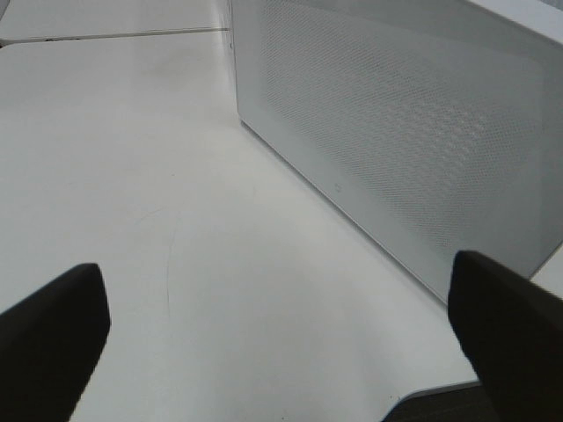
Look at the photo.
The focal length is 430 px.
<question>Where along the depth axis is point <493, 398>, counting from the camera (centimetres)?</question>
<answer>10.4cm</answer>
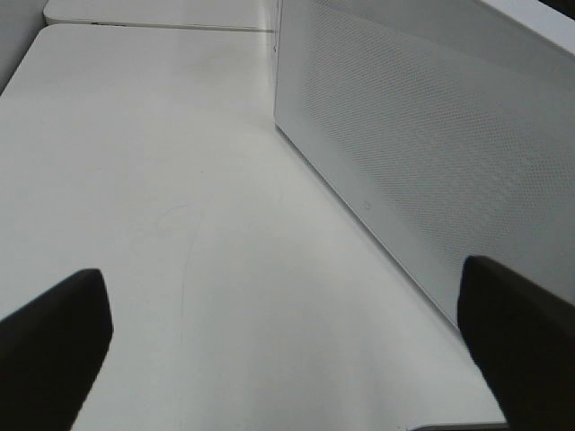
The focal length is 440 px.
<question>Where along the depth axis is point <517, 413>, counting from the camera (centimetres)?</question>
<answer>9.8cm</answer>
